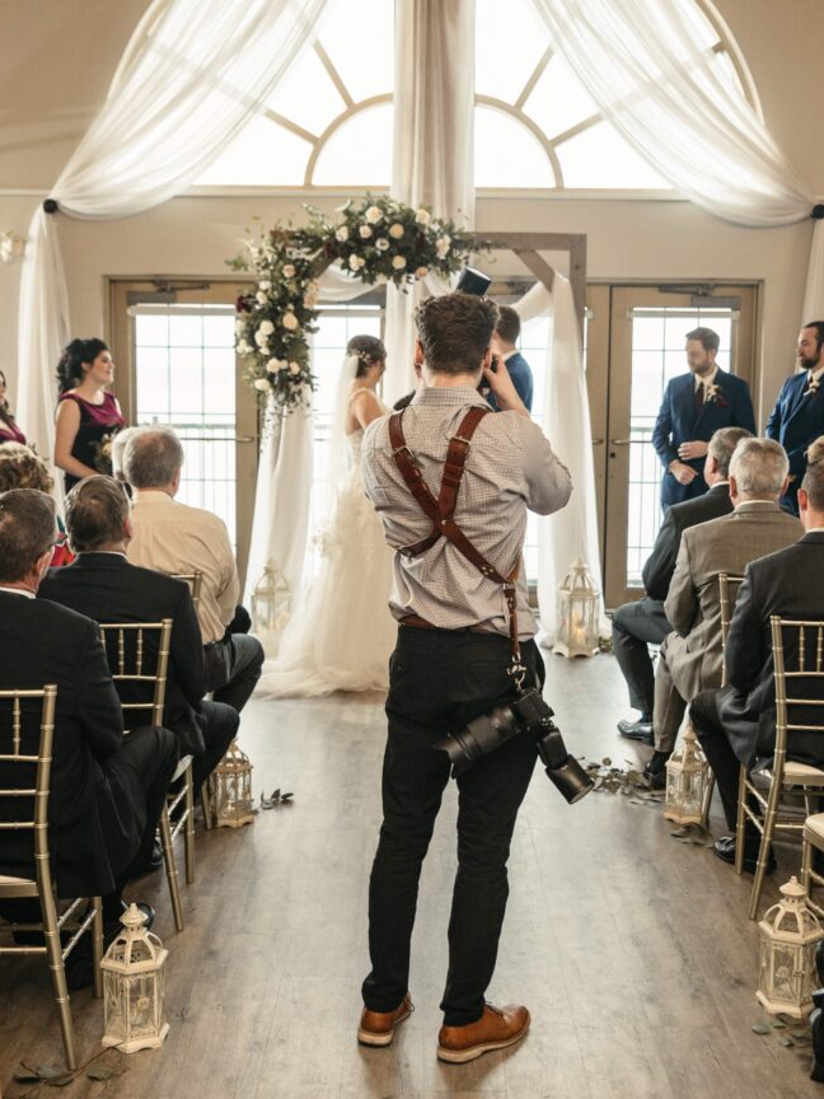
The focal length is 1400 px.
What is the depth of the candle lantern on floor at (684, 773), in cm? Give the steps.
Edges: (688, 720), (677, 828)
Actual size ≈ 36.8 cm
Size in pixels = √((688 − 677)² + (828 − 720)²) = 109 px
Distance = focal length × actual size / size in pixels = 1400 × 36.8 / 109 = 472.7 cm
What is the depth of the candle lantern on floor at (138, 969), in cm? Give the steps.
Edges: (132, 903), (134, 1053)
Actual size ≈ 33.9 cm
Size in pixels = √((134 − 132)² + (1053 − 903)²) = 150 px
Distance = focal length × actual size / size in pixels = 1400 × 33.9 / 150 = 316.4 cm
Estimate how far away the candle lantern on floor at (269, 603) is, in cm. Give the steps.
Edges: (274, 562), (267, 635)
Actual size ≈ 37.9 cm
Size in pixels = √((274 − 267)² + (635 − 562)²) = 73 px
Distance = focal length × actual size / size in pixels = 1400 × 37.9 / 73 = 726.8 cm
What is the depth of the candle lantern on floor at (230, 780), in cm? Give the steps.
Edges: (231, 746), (238, 828)
Actual size ≈ 27.8 cm
Size in pixels = √((238 − 231)² + (828 − 746)²) = 82 px
Distance = focal length × actual size / size in pixels = 1400 × 27.8 / 82 = 474.6 cm
